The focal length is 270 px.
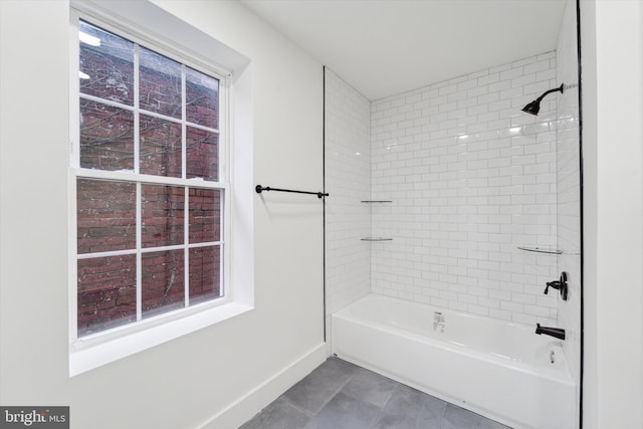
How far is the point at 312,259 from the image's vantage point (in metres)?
2.30

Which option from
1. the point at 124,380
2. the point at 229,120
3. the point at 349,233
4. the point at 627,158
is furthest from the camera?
the point at 349,233

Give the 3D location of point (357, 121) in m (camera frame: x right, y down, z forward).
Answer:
(0.38, -1.00, 2.94)

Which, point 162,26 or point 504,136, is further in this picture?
point 504,136

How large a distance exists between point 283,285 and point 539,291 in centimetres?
209

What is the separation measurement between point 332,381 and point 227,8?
8.72 ft

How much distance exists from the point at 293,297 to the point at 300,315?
19 centimetres

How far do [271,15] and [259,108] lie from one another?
2.01 ft

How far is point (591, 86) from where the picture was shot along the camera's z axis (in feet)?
3.57

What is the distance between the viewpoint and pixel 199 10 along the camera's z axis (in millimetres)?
1499

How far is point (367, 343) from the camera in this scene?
2.29 meters

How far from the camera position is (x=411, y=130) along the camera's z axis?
2.88 meters

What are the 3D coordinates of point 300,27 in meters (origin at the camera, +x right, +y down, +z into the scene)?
(-0.15, -1.33, 1.95)

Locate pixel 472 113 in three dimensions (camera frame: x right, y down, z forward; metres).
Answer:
(1.41, -0.94, 2.54)

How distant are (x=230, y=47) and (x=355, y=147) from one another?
5.13ft

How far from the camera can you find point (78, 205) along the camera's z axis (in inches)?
49.6

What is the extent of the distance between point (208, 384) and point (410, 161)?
8.45ft

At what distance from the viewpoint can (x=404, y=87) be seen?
2.83m

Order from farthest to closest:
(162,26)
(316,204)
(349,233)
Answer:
(349,233), (316,204), (162,26)

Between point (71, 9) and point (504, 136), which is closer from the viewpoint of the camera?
point (71, 9)

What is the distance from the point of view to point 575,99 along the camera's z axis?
4.80ft

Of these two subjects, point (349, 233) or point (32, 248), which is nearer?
point (32, 248)

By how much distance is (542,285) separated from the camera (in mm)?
2244
